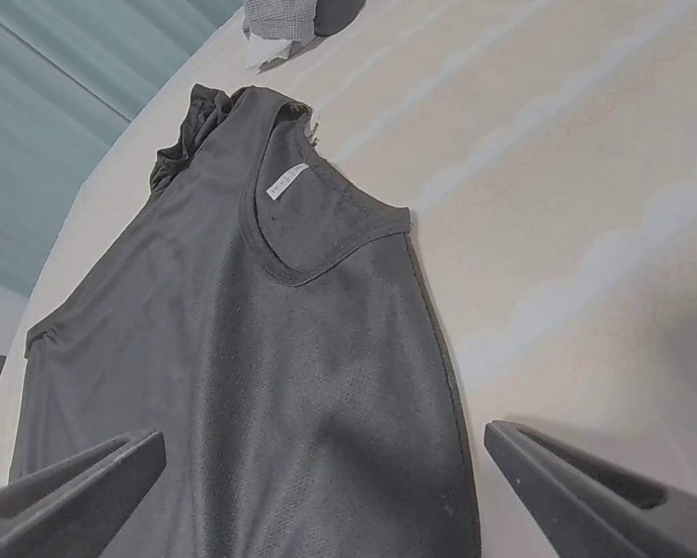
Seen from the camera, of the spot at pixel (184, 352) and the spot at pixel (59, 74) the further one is the spot at pixel (59, 74).
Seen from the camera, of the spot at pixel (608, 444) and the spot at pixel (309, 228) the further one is the spot at pixel (309, 228).
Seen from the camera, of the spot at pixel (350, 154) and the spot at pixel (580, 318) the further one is the spot at pixel (350, 154).
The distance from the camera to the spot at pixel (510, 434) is 9 cm.
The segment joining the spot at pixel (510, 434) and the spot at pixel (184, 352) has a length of 19 cm.
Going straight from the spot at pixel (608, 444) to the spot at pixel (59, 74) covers 189 cm.
